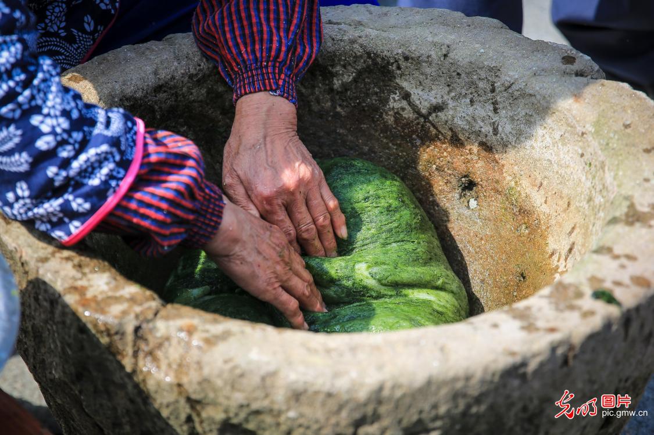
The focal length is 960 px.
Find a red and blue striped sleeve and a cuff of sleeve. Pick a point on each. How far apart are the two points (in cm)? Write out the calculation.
Red and blue striped sleeve: at (167, 198), depth ≈ 89.0 cm
Cuff of sleeve: at (118, 194), depth ≈ 87.3 cm
Gap across the image ≈ 4.3 cm
Depth gap = 89.0 - 87.3 = 1.7 cm
Distance = √(gap across the image² + depth gap²) = √(4.3² + 1.7²) = 4.6 cm
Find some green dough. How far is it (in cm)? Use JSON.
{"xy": [364, 267], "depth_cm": 109.2}
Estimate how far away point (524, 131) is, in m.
1.12
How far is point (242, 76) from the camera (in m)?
1.15
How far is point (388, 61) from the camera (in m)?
1.21
